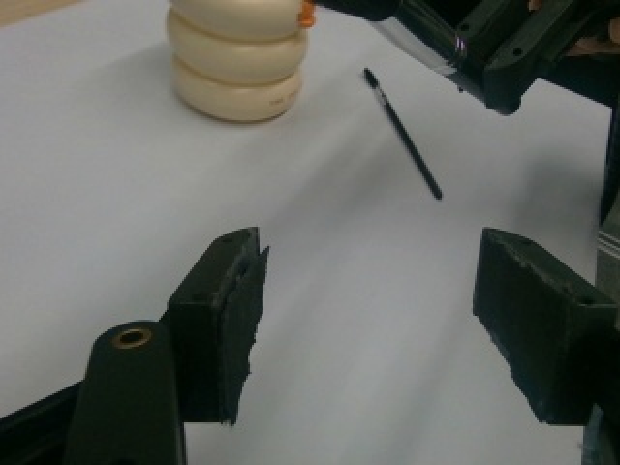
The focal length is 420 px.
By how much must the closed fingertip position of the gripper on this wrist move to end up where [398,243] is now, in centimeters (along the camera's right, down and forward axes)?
(4.3, 0.0, 16.4)

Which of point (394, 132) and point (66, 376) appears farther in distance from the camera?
point (394, 132)

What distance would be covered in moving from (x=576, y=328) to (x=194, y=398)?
0.213ft

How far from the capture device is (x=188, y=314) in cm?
6.9

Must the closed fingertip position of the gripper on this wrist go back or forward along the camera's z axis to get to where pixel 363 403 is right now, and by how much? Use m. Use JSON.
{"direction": "forward", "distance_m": 0.095}

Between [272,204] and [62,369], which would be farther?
[272,204]

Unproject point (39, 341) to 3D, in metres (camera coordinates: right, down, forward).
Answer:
(-0.126, 0.051, 0.203)

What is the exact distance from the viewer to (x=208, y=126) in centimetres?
31.6

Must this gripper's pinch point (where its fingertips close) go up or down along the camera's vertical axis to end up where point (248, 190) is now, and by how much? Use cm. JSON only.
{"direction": "up", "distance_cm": 3.5}

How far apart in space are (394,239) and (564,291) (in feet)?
0.687

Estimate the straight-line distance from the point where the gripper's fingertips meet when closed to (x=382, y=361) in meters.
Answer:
0.129

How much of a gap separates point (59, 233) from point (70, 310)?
5.1 centimetres

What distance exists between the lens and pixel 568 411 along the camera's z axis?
0.070 m

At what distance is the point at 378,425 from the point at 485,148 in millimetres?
261

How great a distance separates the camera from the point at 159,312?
0.221 meters

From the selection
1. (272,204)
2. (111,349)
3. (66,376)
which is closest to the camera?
(111,349)

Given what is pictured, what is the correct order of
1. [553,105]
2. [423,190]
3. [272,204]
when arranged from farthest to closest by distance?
1. [553,105]
2. [423,190]
3. [272,204]

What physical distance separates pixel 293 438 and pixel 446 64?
0.169m

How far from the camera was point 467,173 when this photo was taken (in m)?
0.336

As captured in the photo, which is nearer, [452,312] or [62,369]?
[62,369]

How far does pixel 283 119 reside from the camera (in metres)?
0.339

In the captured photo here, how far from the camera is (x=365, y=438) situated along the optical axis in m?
0.198

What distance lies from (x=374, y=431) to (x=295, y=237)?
0.394 feet

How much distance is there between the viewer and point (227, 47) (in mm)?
280

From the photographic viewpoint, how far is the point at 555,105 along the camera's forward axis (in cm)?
43.3

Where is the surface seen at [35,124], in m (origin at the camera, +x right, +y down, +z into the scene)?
(-0.182, -0.072, 0.289)

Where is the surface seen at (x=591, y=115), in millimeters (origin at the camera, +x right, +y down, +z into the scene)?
(305, -127, 435)
